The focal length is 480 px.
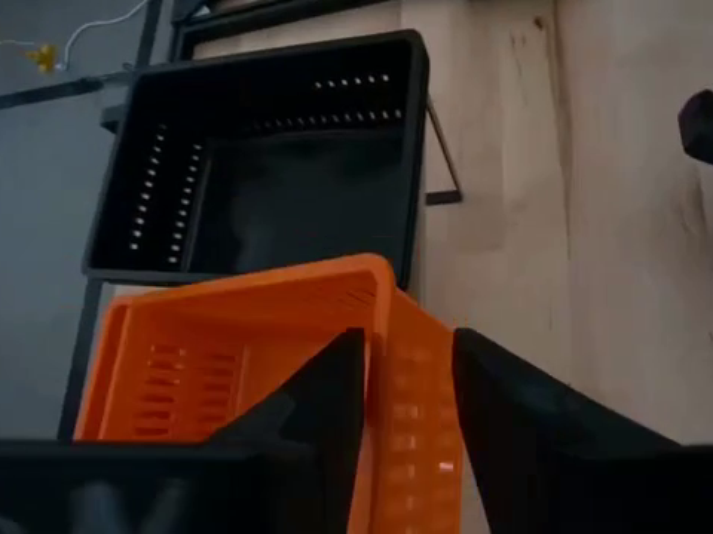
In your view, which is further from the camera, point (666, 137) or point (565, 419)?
point (666, 137)

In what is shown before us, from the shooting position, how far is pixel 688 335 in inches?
12.35

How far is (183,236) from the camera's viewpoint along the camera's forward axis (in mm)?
260

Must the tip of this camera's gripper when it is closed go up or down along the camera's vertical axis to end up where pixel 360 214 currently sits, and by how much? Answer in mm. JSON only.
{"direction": "up", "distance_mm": 45}

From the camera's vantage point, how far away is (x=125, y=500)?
0.111ft

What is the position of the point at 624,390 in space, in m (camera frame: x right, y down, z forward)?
(0.182, 0.084, 0.318)

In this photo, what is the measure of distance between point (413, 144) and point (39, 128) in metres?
2.455

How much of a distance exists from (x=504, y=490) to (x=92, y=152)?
222.4 centimetres

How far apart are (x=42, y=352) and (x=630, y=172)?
77.46 inches

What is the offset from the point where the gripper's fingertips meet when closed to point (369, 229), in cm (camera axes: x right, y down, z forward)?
(-0.8, -3.8, 11.4)

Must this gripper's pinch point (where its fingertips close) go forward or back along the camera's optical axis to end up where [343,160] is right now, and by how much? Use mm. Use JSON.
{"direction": "forward", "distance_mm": 134}

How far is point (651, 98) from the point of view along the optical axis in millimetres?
368

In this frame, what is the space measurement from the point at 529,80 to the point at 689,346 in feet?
0.805

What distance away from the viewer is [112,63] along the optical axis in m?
2.074

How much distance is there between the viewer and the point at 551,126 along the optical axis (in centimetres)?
38.8

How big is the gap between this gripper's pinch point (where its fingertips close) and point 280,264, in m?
0.142

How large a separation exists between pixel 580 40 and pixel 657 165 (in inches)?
5.19

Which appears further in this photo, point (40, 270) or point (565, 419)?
point (40, 270)

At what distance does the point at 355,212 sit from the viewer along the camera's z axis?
0.230 metres

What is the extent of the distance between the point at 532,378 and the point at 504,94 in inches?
15.19

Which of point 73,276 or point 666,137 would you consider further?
point 73,276

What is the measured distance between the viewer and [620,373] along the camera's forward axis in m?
0.322

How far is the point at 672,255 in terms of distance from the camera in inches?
13.02

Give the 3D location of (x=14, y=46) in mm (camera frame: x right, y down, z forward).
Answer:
(-1655, -1067, 2374)

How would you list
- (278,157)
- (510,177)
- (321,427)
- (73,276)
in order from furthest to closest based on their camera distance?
(73,276) → (510,177) → (278,157) → (321,427)

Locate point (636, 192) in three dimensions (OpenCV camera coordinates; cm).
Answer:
(20.9, -5.6, 35.1)

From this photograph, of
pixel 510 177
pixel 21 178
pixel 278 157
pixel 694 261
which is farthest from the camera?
pixel 21 178
